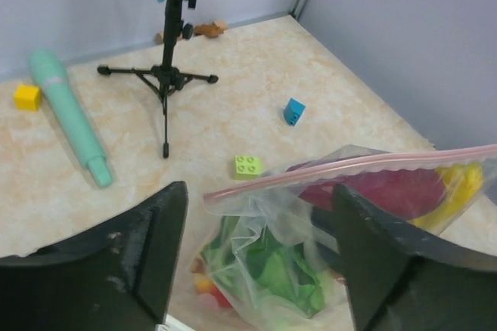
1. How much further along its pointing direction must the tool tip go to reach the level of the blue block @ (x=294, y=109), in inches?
13.7 in
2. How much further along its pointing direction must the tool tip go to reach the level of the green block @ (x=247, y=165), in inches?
8.6 in
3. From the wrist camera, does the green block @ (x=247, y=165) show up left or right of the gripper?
left
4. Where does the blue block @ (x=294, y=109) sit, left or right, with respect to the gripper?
right
